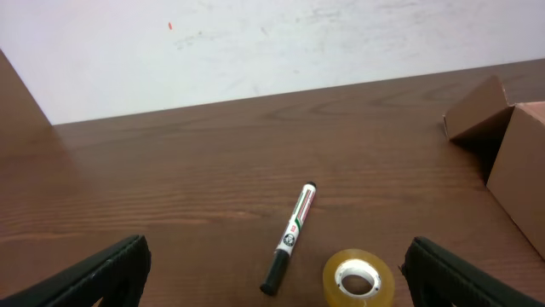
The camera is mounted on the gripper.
### Which way should the camera pan to bring the tape roll to the centre of the view, left or right?
Right

### Sliding the camera sideways to centre the tape roll, which way should it move, left or right?
Right

